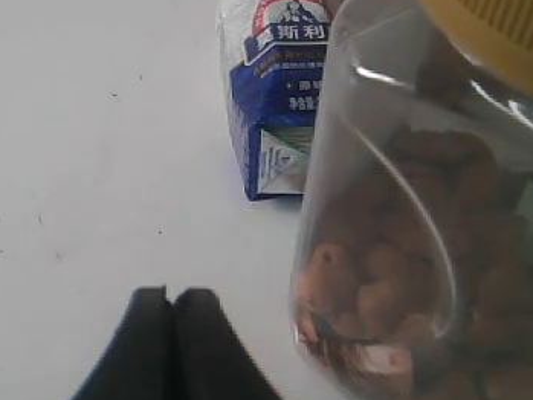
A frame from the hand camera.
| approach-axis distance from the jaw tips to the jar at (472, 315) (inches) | 1.3 |
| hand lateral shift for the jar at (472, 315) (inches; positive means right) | 2.4 |
